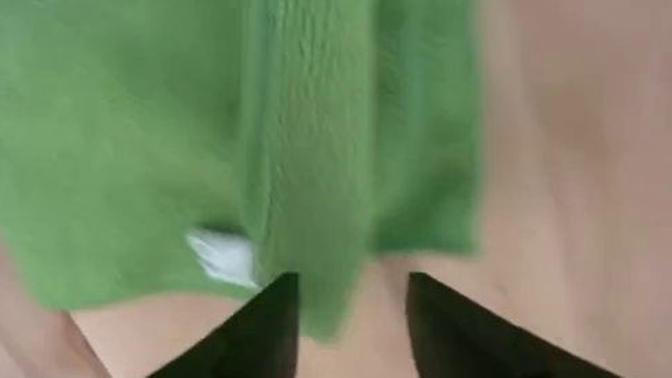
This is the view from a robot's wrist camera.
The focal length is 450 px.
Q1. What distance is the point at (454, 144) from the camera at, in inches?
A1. The camera is 4.9 in from the point at (454, 144).

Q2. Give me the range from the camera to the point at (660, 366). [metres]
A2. It's about 0.144 m away.

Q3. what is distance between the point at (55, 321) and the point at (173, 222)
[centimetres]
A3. It's about 8.1 cm.

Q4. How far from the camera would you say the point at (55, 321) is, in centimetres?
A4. Close to 17.9 cm.

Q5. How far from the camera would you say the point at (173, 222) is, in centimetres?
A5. 14.9 cm, roughly.

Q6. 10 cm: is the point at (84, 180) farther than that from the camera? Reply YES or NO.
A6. YES

